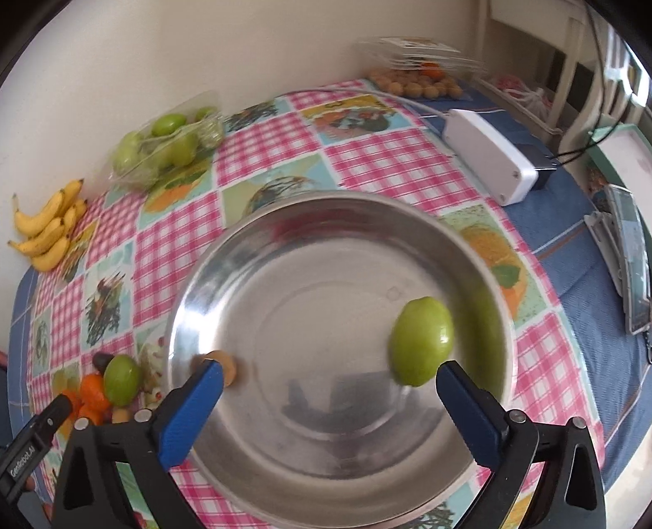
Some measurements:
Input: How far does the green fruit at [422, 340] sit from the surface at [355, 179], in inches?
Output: 6.6 in
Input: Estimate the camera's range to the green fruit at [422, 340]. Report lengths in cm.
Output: 13.0 cm
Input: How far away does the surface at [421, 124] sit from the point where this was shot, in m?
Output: 0.273 m
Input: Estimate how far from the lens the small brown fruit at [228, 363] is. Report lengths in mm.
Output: 158 mm
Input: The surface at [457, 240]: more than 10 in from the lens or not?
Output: no
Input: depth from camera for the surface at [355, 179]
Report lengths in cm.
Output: 23.9 cm
